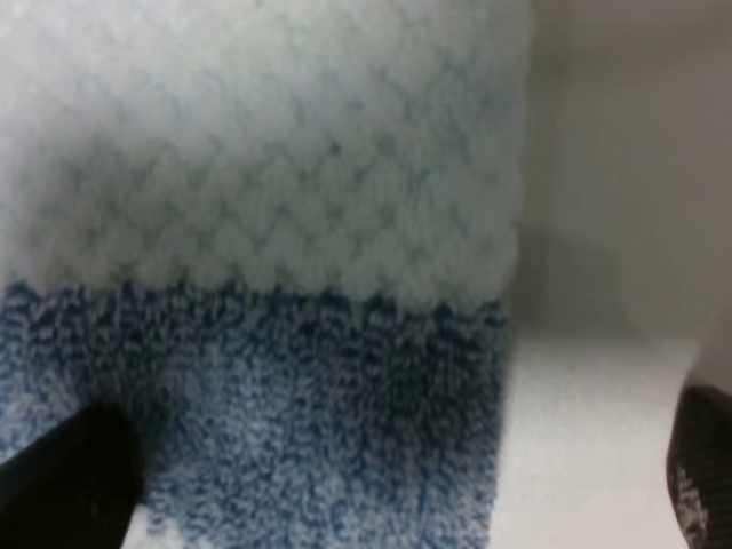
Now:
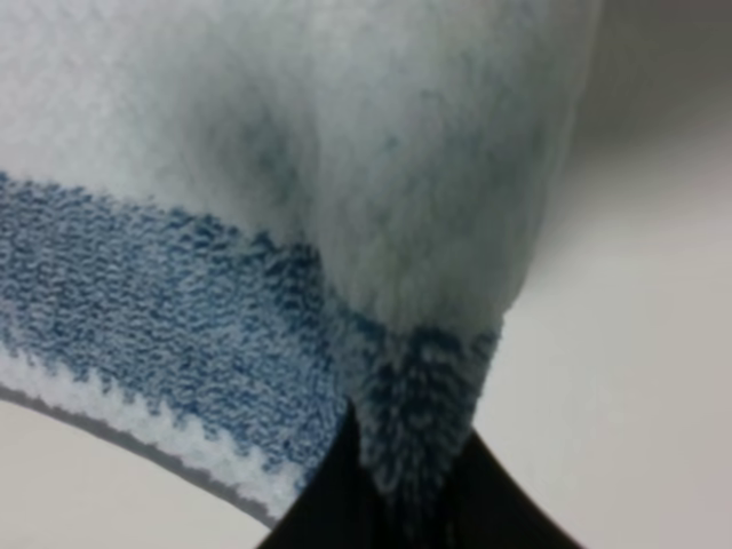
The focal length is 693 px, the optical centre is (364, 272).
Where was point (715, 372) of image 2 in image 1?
out of view
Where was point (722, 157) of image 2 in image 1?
out of view
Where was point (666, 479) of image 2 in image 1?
out of view
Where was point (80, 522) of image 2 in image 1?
out of view
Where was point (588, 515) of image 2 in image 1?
out of view
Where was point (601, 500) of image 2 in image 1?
out of view
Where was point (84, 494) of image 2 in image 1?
out of view
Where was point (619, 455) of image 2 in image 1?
out of view
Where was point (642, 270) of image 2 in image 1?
out of view
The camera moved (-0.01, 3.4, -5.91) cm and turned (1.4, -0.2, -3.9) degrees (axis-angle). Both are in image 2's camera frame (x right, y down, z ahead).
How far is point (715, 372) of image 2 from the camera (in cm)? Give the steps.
Same point in image 1: out of view, so can't triangulate
Estimated depth ≈ 16.3 cm
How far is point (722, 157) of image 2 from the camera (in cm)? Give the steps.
Same point in image 1: out of view, so can't triangulate
Estimated depth ≈ 14.6 cm
